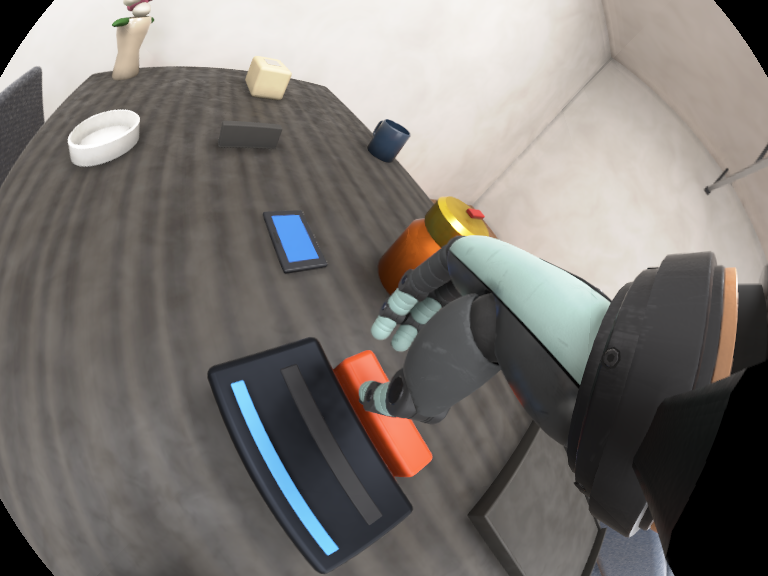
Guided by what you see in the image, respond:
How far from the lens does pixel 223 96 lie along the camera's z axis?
0.48 metres

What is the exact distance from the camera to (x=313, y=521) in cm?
12.2

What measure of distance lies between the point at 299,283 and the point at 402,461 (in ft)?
0.77

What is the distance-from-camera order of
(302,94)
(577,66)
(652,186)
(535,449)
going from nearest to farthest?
(535,449) → (302,94) → (577,66) → (652,186)

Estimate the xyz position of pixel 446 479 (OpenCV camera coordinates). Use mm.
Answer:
(77, 237, 261)

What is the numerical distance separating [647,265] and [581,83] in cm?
205.4

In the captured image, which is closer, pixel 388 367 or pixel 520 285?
pixel 520 285

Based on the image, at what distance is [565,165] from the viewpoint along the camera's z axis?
2.19m

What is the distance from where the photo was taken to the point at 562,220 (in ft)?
7.79

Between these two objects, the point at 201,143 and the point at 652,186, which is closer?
the point at 201,143

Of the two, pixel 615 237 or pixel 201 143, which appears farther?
pixel 615 237

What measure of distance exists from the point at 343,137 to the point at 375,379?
65.4 centimetres

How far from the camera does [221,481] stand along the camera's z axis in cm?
15.5

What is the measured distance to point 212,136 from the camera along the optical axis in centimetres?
38.0

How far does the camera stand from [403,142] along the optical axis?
62.5 cm

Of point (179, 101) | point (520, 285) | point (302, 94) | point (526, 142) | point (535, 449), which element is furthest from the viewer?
point (526, 142)

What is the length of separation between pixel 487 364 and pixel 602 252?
307.1 centimetres

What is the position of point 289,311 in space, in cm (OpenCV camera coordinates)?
(-10.9, 2.7, 29.0)

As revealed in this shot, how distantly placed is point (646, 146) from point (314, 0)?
3.08 meters

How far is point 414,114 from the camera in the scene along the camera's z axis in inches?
58.11

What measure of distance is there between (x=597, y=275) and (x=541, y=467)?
2.77 meters

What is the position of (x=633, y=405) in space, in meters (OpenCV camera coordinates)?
(0.037, 0.017, 0.024)

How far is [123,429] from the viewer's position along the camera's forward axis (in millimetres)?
125
